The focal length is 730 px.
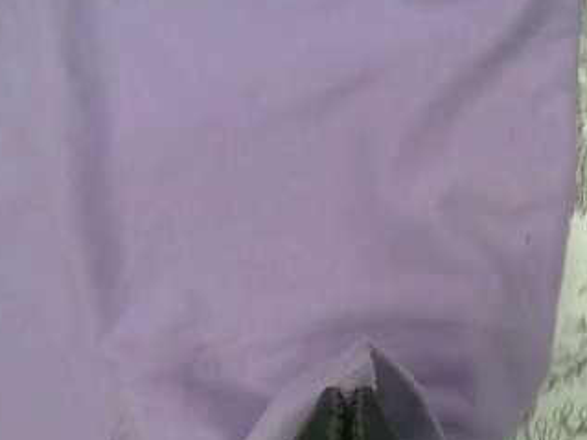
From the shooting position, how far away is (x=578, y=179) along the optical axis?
22.9cm

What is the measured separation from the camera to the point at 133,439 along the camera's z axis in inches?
11.56

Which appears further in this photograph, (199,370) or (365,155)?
(199,370)

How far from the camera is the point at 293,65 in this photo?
261mm

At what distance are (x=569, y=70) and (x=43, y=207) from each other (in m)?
0.204

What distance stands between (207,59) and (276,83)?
1.12 inches

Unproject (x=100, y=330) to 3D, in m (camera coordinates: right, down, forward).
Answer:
(-0.077, 0.045, 0.295)

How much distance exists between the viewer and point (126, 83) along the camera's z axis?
0.934 ft

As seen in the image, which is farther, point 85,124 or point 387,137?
point 85,124

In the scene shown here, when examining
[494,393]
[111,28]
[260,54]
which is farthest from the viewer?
[111,28]

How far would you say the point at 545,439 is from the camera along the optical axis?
0.236 m

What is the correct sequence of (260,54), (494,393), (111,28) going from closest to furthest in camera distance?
(494,393), (260,54), (111,28)

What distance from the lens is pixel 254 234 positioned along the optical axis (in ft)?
0.884

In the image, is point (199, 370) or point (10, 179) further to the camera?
point (10, 179)

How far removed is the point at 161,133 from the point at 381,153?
3.35 inches

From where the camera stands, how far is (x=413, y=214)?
24.9 cm

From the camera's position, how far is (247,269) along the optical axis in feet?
0.890

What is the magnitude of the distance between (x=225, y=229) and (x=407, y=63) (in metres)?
0.088

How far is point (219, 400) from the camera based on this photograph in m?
0.277

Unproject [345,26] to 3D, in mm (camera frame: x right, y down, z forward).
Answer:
(18, -65, 254)

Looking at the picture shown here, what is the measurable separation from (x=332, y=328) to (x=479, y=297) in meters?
0.055

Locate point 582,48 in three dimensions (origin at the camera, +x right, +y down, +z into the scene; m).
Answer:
(0.091, -0.054, 0.227)

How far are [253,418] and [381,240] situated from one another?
3.35 inches
